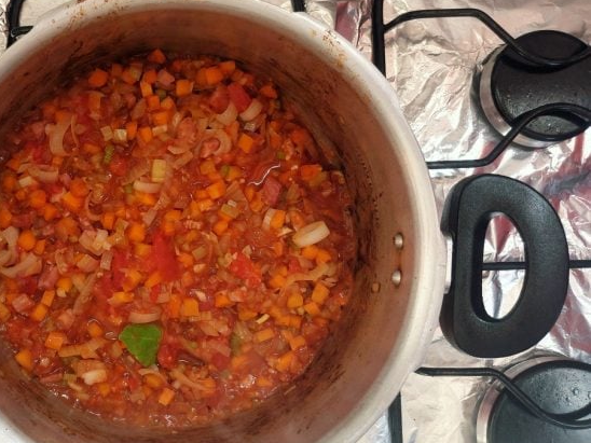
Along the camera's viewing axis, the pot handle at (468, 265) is 40cm out.
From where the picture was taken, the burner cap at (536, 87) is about 45cm away.
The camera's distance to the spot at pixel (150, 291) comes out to 43cm.
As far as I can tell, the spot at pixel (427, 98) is 47cm from the camera.
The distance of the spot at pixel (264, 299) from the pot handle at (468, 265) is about 11cm.
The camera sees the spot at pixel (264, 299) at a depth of 44cm.
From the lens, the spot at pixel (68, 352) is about 43cm away.
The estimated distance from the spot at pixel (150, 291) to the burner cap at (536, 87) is 24cm.
